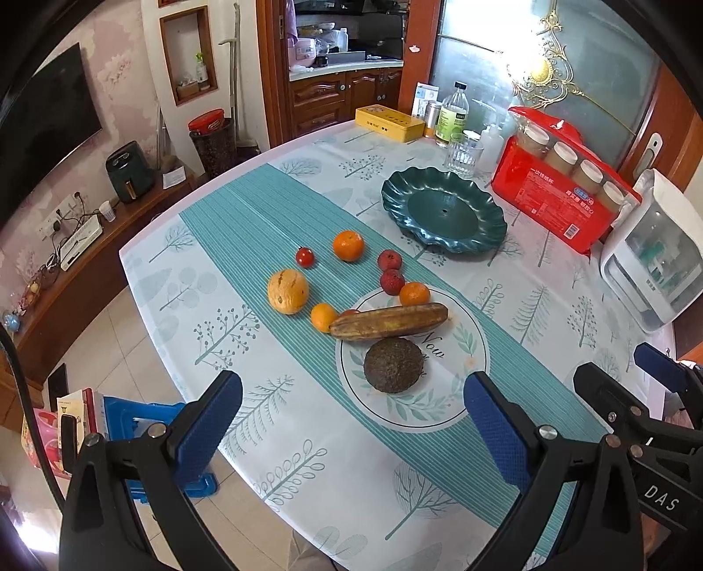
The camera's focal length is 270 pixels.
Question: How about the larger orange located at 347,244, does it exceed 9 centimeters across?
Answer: No.

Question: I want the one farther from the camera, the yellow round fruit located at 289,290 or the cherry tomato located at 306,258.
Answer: cherry tomato

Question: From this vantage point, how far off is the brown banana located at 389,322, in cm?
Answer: 28.2

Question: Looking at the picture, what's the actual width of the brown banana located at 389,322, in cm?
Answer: 3.0

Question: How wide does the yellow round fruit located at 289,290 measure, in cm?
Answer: 5.0

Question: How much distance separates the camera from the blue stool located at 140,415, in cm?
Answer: 59.9

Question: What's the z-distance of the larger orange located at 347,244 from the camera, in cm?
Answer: 37.1

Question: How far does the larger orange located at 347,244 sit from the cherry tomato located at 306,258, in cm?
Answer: 6.1

